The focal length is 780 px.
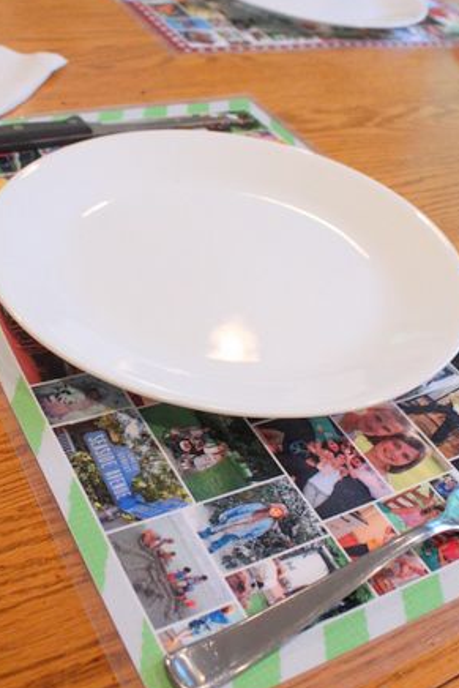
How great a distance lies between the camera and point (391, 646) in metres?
0.36

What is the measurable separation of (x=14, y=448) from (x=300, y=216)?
0.29 m

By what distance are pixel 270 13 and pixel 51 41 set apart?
300 mm

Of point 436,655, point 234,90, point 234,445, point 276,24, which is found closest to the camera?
point 436,655

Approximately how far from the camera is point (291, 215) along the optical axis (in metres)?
0.59

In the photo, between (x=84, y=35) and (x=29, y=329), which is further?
(x=84, y=35)

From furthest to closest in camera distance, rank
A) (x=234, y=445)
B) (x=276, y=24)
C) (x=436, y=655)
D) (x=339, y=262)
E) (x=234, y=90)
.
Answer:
(x=276, y=24) → (x=234, y=90) → (x=339, y=262) → (x=234, y=445) → (x=436, y=655)

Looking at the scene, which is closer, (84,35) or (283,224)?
(283,224)

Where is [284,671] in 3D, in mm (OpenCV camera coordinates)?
(24, 140, 342)

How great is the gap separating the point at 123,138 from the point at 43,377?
240mm

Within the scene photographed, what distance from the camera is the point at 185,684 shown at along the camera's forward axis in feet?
1.06

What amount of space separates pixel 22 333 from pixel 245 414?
16cm

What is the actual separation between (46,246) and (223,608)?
0.25 metres

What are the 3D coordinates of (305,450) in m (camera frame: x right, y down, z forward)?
(0.04, 0.06, 0.44)

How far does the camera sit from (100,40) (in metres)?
0.84

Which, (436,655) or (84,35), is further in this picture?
(84,35)

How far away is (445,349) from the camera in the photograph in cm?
45

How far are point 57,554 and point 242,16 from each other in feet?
2.56

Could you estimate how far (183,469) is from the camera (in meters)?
0.42

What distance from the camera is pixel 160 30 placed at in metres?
0.88

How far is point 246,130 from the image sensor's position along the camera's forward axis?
2.39ft

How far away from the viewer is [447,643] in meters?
0.37

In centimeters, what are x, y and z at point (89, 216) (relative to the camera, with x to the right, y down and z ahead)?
(-10, -9, 54)
